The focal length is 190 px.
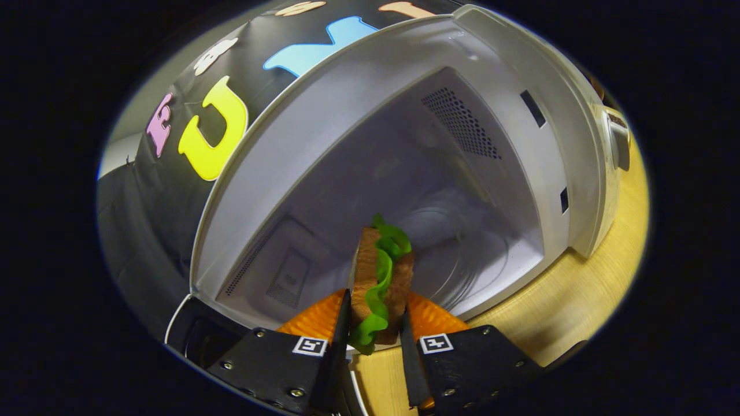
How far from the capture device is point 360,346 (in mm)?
88

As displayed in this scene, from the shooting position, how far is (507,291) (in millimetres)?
119

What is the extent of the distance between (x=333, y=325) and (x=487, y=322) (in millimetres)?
161

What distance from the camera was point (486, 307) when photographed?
0.422 ft

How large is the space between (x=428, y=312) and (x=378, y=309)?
2.9 centimetres

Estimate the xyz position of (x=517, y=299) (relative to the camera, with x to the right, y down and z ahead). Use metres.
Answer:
(0.147, 0.099, 0.123)

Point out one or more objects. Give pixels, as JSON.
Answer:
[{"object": "sandwich", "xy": [381, 283]}, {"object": "open microwave", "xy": [399, 155]}]

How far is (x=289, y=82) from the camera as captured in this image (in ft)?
1.035

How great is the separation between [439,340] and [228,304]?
174 millimetres

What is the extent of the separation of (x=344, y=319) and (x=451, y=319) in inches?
2.31

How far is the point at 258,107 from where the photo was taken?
33.5cm

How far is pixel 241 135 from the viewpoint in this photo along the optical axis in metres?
0.342

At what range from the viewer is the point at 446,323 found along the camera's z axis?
7.6cm

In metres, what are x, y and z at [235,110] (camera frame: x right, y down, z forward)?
(-0.360, -0.307, 0.318)

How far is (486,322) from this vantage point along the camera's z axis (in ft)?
0.431
